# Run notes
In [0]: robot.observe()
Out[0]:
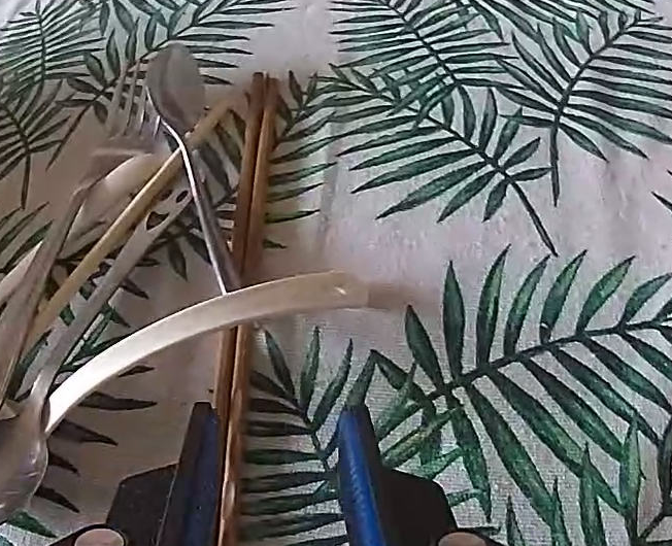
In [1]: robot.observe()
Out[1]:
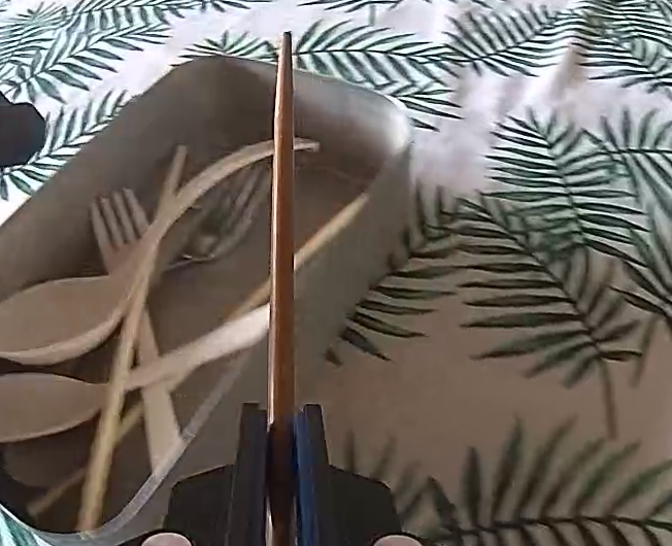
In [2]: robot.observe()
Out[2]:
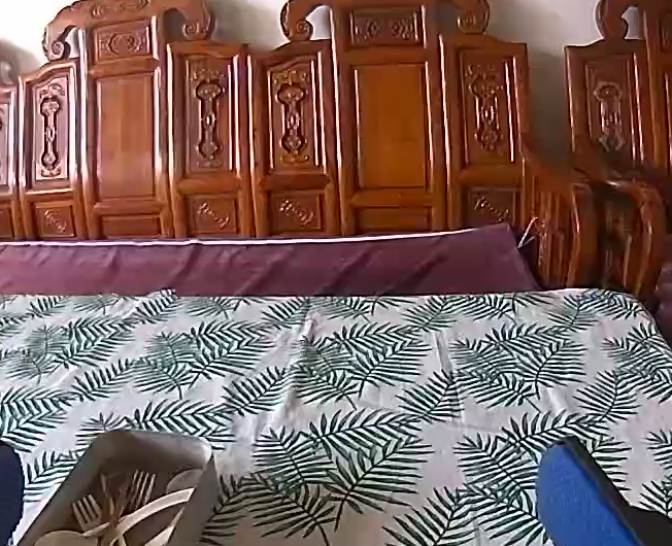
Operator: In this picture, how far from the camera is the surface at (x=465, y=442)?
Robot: 63 centimetres
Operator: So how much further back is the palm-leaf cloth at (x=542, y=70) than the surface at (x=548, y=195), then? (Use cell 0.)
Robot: 4 centimetres
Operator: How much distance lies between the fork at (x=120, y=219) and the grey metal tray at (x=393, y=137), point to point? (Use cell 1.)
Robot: 12 centimetres
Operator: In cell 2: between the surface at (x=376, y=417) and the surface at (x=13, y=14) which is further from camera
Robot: The surface at (x=13, y=14)
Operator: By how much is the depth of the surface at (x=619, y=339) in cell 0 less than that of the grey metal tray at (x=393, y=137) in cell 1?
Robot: 7 centimetres
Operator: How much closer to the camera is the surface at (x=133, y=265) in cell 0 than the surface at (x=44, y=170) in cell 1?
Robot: 11 centimetres
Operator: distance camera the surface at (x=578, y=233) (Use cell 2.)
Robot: 97 centimetres
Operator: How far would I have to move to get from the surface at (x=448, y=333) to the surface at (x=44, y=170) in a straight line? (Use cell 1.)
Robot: 24 centimetres
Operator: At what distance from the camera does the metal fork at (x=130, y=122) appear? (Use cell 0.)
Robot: 26 centimetres
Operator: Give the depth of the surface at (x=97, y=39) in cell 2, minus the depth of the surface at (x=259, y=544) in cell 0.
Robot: 143 centimetres
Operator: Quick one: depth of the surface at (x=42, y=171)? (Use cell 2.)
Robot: 167 centimetres
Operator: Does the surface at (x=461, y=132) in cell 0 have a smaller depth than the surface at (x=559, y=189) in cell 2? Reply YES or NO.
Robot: YES
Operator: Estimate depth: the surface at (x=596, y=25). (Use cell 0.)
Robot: 28 centimetres
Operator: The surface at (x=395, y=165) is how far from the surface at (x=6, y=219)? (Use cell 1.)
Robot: 15 centimetres
